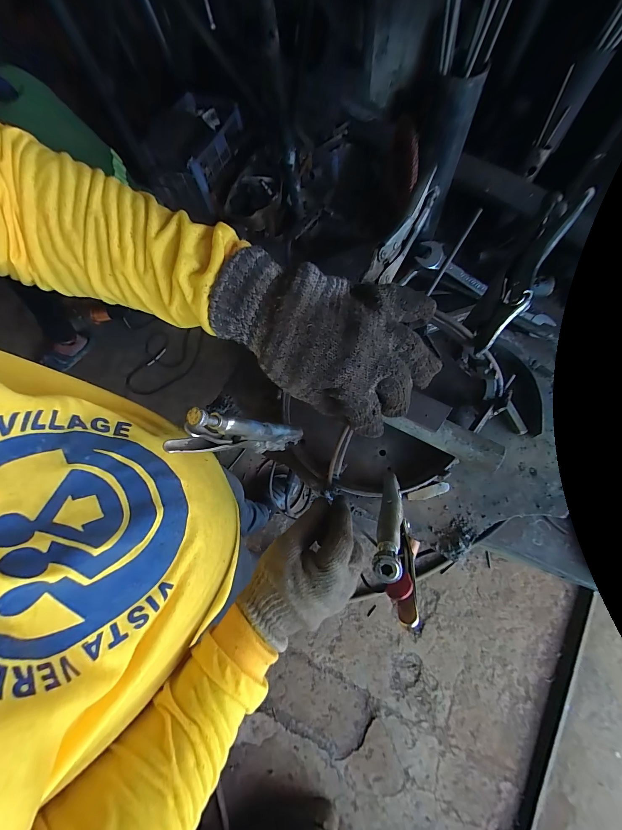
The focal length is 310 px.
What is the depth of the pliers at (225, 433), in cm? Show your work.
Opposite edges: (165, 441), (301, 440)
Real size parallel to the image plane ≈ 12.3 cm
Size in pixels = √((301 − 165)² + (441 − 440)²) = 136 px
Distance from the camera = focal length × real size ÷ size in pixels = 310 × 12.3 ÷ 136 = 28.0 cm
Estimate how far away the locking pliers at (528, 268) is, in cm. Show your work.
Opposite edges: (591, 188), (472, 345)
Real size parallel to the image plane ≈ 19.2 cm
Size in pixels = √((591 − 472)² + (345 − 188)²) = 197 px
Distance from the camera = focal length × real size ÷ size in pixels = 310 × 19.2 ÷ 197 = 30.2 cm
